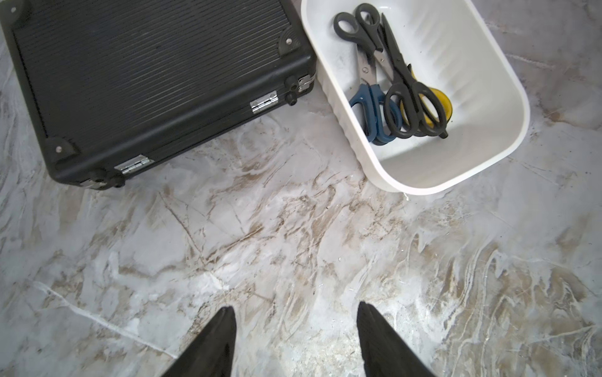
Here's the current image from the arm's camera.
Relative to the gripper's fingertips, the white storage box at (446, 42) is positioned 18.1 cm to the right, 12.6 cm up and 24.3 cm forward.
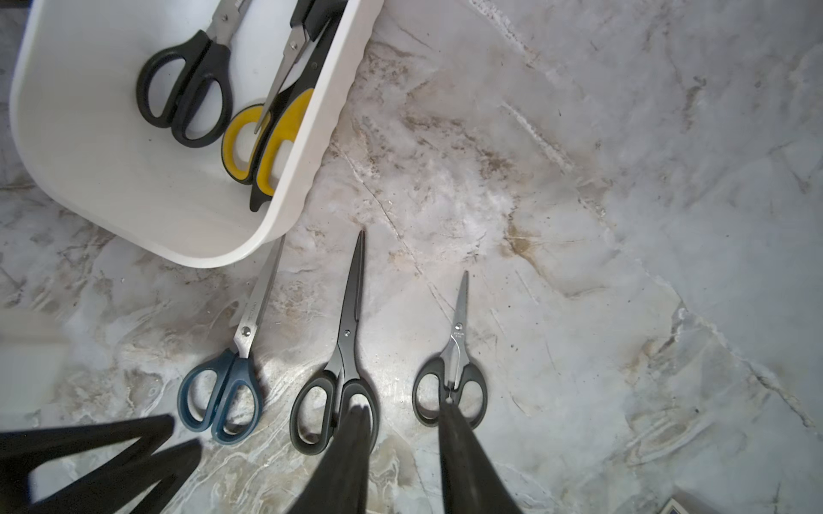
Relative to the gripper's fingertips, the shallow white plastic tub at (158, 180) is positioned 20.0 cm to the left, 3.4 cm up and 16.7 cm forward.
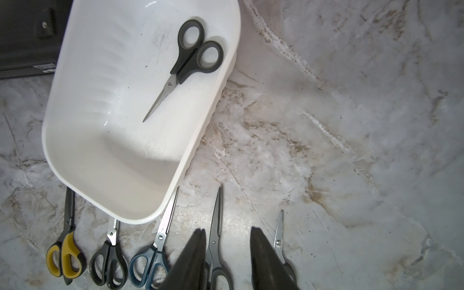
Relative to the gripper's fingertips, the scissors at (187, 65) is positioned 5.3 cm to the left, 7.9 cm up and 15.9 cm forward.
